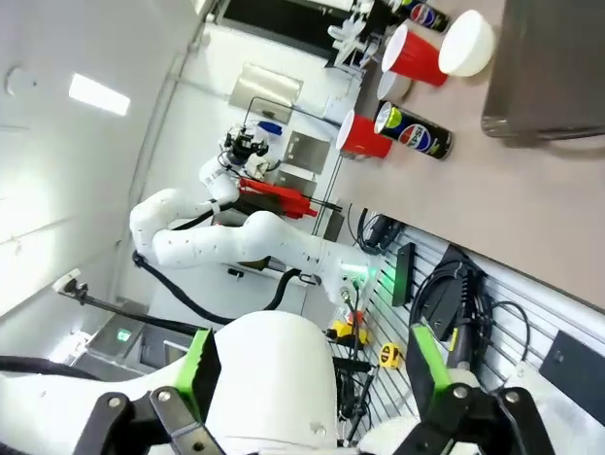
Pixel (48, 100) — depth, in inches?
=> The depth of pixel (48, 100) is 72.3 in.
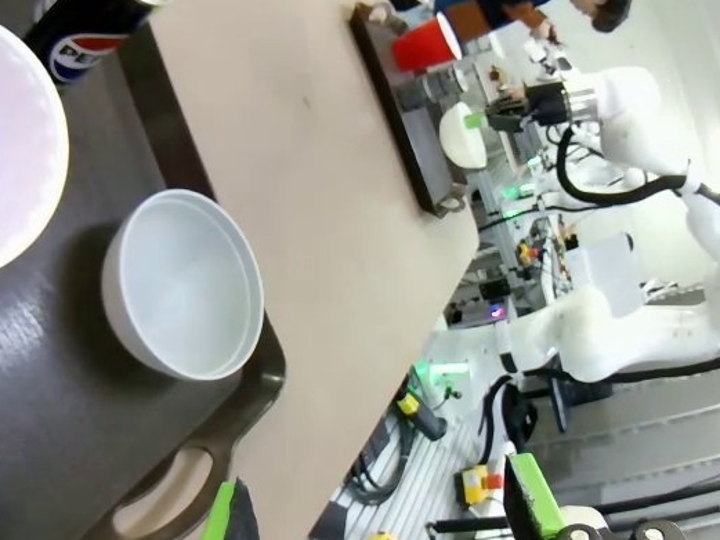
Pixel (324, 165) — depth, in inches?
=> The depth of pixel (324, 165) is 21.9 in.
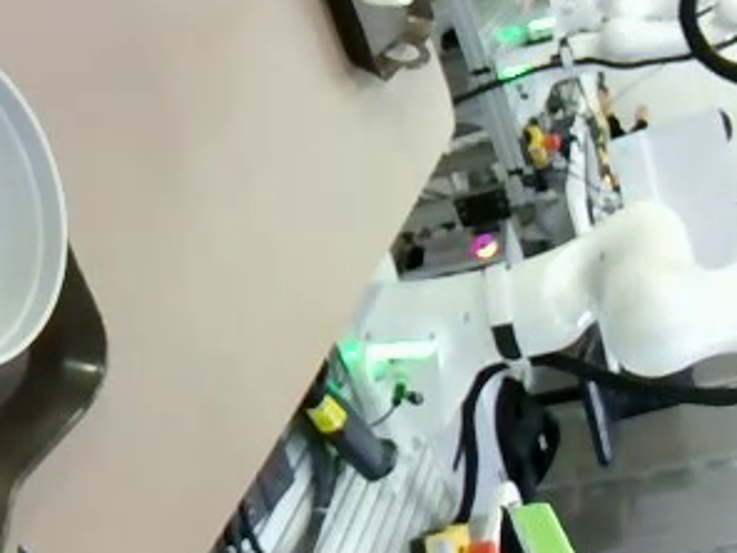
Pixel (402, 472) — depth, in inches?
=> The depth of pixel (402, 472) is 44.0 in.
